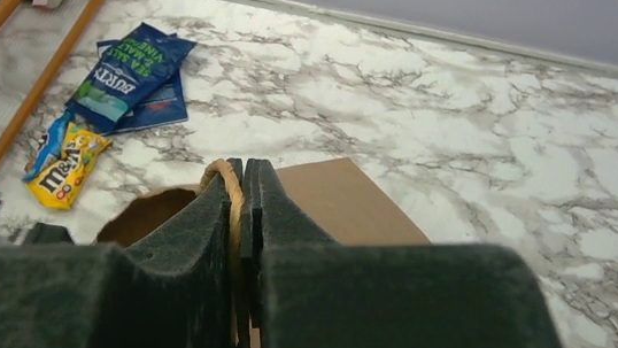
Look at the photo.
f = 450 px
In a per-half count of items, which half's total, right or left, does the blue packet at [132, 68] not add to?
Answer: right
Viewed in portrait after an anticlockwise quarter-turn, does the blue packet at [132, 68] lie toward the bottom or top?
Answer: bottom
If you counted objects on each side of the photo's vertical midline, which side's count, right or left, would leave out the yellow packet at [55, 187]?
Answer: right
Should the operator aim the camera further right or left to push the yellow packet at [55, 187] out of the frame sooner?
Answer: right
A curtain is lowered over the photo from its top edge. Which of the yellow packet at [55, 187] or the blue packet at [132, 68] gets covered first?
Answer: the blue packet
